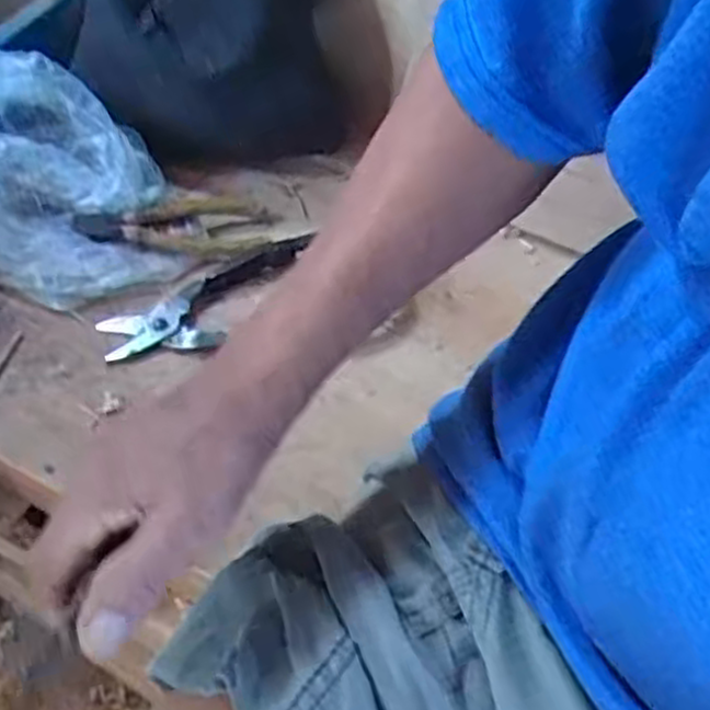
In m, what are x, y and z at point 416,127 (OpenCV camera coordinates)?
(0.026, -0.097, 0.355)

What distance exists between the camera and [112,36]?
65.2cm

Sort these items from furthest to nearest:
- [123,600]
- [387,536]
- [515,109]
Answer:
[387,536], [515,109], [123,600]

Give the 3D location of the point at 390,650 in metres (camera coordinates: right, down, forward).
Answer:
(0.014, 0.120, 0.354)

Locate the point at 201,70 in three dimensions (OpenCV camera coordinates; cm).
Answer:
(-12.3, -22.7, 65.3)

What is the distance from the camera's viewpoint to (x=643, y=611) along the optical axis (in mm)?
295

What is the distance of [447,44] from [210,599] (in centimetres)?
27.1

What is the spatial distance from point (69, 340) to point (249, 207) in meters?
0.183

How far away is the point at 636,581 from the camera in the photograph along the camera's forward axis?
0.296 meters

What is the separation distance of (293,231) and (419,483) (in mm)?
330

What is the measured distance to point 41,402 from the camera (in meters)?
0.562

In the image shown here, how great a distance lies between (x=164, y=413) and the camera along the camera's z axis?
13.59 inches

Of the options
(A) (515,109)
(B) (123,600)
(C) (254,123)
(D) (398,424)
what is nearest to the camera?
(B) (123,600)

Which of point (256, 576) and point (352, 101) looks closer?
point (256, 576)

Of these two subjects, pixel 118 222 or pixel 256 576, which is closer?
pixel 256 576

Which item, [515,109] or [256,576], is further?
[256,576]

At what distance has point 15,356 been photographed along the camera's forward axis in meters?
0.579

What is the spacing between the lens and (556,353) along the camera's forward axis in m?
0.391

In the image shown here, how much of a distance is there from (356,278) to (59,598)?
168 mm

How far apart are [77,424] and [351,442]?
0.602 ft

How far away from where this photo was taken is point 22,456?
0.542m

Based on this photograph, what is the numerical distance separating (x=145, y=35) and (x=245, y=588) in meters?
0.452

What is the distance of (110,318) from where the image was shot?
0.605 metres
